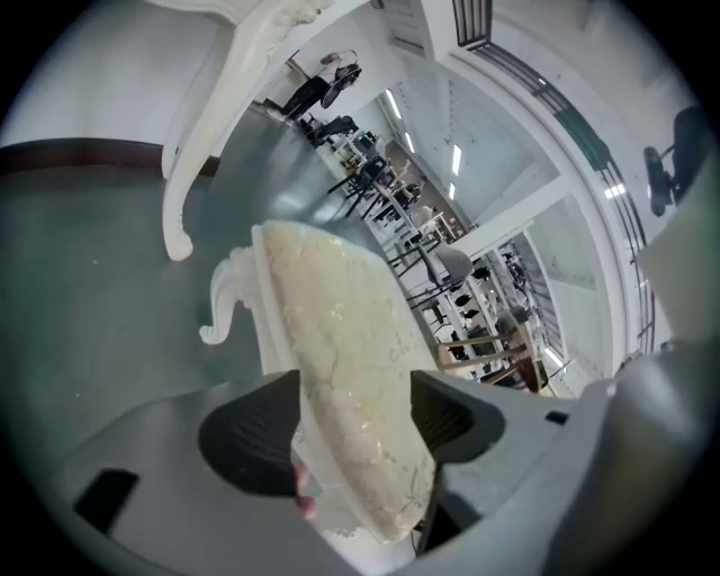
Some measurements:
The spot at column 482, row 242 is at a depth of 147.1 cm.
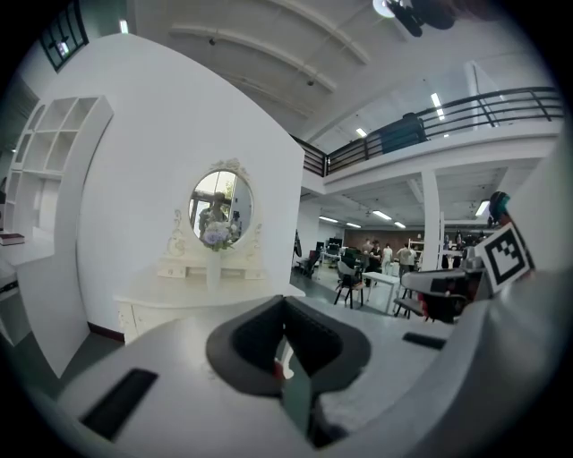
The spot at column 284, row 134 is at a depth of 116.6 cm.
